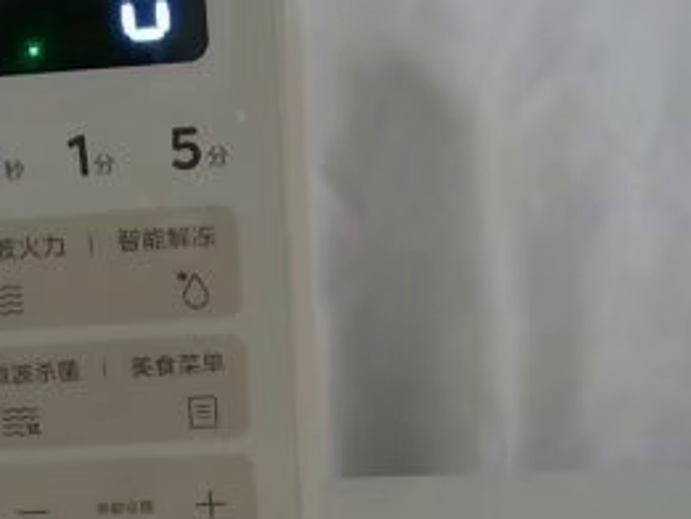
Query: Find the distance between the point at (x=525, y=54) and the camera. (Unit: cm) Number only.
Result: 54.4
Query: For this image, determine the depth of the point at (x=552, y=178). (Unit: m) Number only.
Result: 0.558
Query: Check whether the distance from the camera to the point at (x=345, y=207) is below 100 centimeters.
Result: yes
